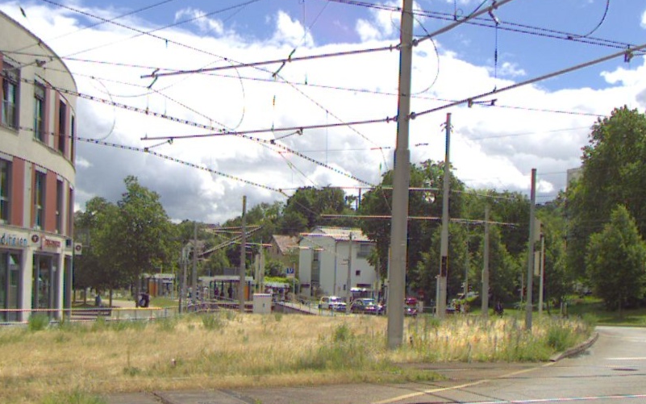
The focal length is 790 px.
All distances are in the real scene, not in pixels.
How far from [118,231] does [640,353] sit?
34.6 meters

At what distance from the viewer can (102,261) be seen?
45.1 metres

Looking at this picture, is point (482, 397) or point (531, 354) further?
point (531, 354)

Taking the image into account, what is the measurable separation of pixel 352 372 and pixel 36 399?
5546mm

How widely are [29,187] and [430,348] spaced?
81.3 feet

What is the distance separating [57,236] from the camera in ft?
133

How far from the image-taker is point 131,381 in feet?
37.2

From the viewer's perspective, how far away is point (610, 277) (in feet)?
224

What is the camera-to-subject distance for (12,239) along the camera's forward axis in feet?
111

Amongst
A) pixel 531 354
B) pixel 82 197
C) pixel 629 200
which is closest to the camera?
pixel 531 354

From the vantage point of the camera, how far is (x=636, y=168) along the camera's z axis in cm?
7935

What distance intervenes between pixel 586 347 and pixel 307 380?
9.54 metres

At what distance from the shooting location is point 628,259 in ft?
222

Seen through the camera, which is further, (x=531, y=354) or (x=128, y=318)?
(x=128, y=318)

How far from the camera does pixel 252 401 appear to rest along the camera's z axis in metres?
9.88

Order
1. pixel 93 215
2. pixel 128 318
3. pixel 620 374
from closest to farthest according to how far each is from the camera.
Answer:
pixel 620 374
pixel 128 318
pixel 93 215

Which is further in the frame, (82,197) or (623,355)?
(82,197)

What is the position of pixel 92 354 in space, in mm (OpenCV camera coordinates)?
(-4722, 2976, 15616)

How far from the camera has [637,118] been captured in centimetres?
8270

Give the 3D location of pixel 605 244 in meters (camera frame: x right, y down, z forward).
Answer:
(23.22, 3.61, 69.37)

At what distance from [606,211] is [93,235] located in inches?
1728

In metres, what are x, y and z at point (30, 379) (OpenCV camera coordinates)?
(-4.34, 2.50, 11.18)

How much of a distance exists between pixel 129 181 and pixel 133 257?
4.39 m
